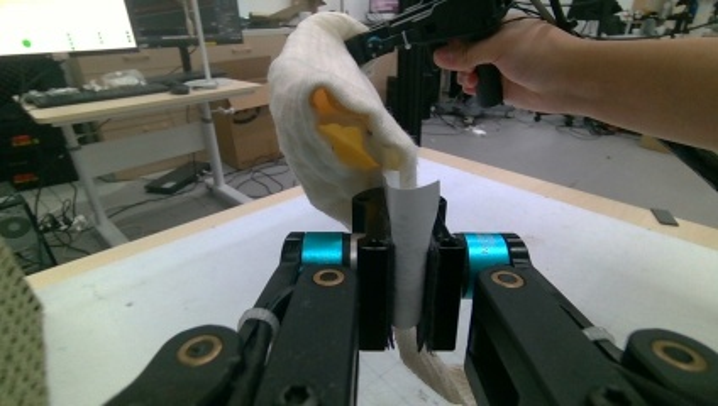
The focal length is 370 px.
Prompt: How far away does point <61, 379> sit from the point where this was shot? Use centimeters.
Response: Approx. 27.9cm

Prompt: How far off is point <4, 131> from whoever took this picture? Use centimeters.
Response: Approx. 209.4cm

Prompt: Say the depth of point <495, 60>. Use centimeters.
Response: Approx. 30.6cm

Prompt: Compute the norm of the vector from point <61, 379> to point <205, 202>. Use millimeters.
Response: Approx. 1897mm

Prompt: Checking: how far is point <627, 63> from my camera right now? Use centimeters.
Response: Approx. 25.4cm

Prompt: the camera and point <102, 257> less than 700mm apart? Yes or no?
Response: Yes

